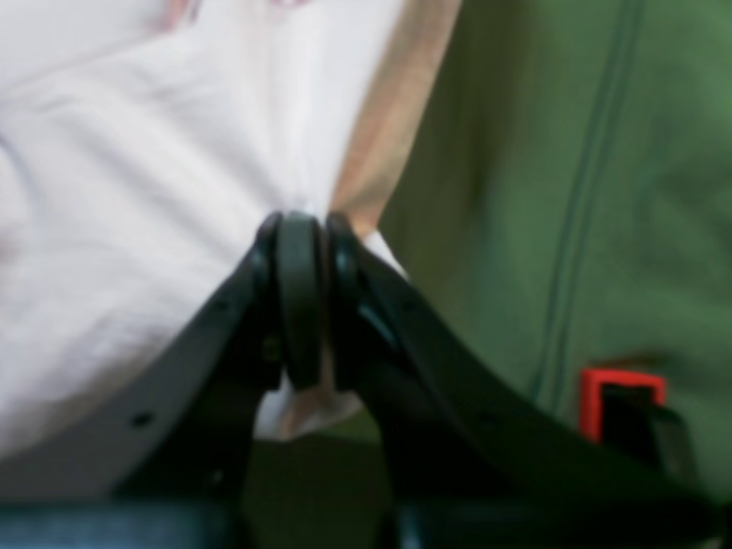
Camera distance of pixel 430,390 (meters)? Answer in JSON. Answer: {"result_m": 0.06}
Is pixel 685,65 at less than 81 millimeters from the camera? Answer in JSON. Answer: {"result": false}
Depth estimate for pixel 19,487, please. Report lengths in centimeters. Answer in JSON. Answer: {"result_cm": 4}
